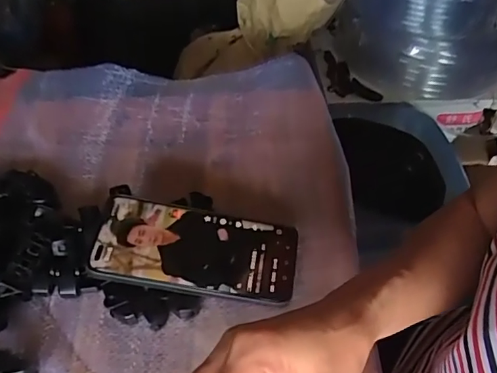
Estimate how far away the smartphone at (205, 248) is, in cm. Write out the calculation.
Edge pixels: (97, 234), (296, 268)
Physical size across the line of sight ≈ 16.9 cm
Apparent size = √((296 − 97)² + (268 − 234)²) = 202 px
Focal length ≈ 480 px
Depth = focal length × physical size ÷ apparent size = 480 × 16.9 ÷ 202 = 40.2 cm
